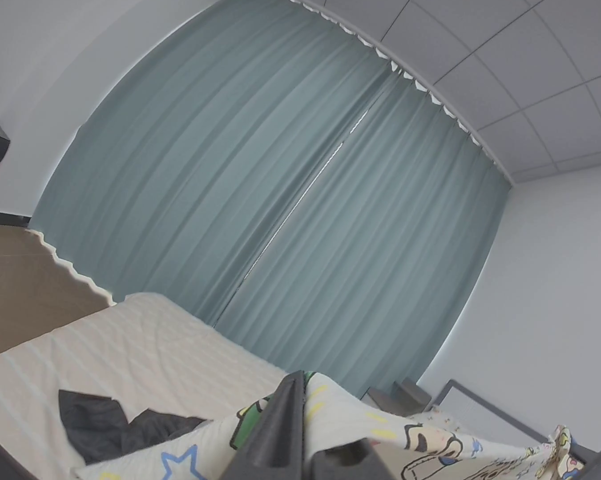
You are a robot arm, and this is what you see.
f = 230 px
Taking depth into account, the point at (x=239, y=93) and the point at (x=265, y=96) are 0.6 ft apart.
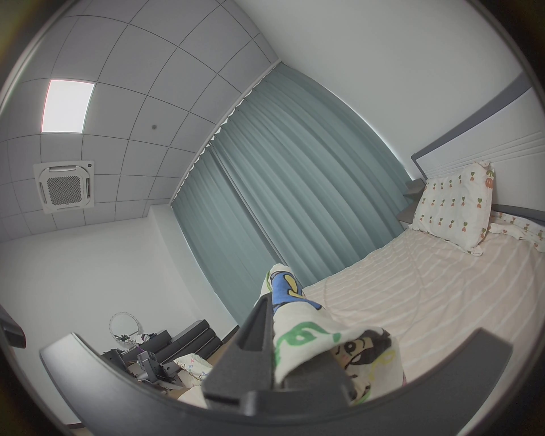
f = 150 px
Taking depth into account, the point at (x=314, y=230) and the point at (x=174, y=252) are 8.0 ft apart.
